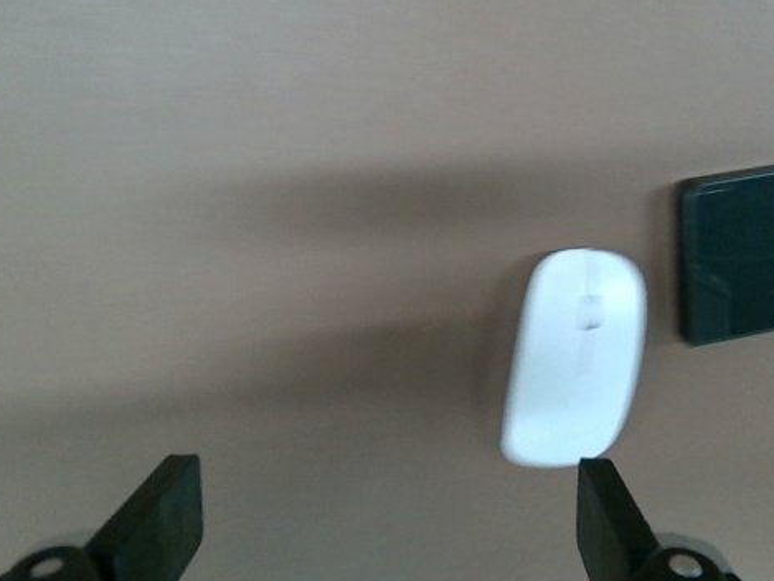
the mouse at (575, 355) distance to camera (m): 0.317
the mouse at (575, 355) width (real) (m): 0.067
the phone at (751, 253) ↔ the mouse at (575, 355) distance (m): 0.104
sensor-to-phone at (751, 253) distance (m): 0.321
